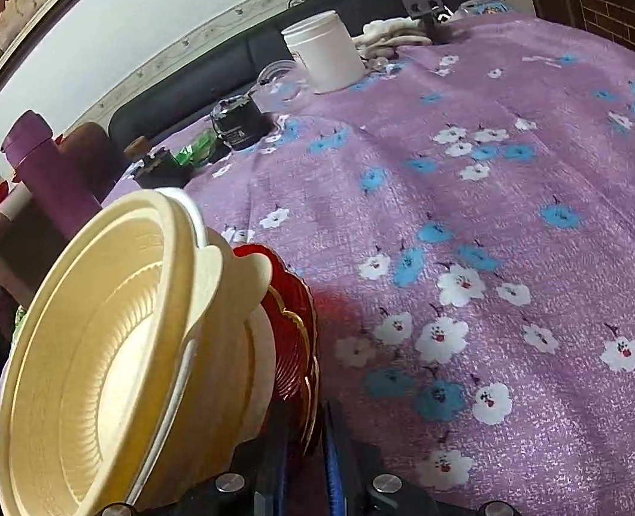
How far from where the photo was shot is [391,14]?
119.9 centimetres

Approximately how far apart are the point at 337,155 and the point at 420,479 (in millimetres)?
262

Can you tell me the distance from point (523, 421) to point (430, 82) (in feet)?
1.227

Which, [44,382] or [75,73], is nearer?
[44,382]

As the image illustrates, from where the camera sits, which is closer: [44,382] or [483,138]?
[44,382]

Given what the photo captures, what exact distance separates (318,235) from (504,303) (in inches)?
5.56

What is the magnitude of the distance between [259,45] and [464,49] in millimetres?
1172

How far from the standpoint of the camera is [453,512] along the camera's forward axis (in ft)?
0.211

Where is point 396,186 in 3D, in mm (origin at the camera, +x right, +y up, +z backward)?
(53, 49, -240)

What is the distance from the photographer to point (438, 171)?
0.255m

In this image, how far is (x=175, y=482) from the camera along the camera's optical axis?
0.251 ft

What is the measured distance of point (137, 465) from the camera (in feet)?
0.231

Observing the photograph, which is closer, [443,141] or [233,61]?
[443,141]

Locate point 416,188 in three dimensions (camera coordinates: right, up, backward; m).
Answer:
(0.067, 0.048, -0.239)

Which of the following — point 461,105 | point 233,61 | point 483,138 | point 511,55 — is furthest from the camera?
point 233,61

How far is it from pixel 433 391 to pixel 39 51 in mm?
2333

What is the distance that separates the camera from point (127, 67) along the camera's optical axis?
153.5 cm

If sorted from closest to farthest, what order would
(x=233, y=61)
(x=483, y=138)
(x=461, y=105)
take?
(x=483, y=138) < (x=461, y=105) < (x=233, y=61)

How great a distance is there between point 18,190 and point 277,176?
149.8 centimetres

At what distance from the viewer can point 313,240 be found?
10.14 inches

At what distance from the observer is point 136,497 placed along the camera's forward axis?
6.7cm

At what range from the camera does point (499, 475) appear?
0.349 ft

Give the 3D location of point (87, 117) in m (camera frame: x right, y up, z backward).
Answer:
(-1.269, 0.857, -1.684)
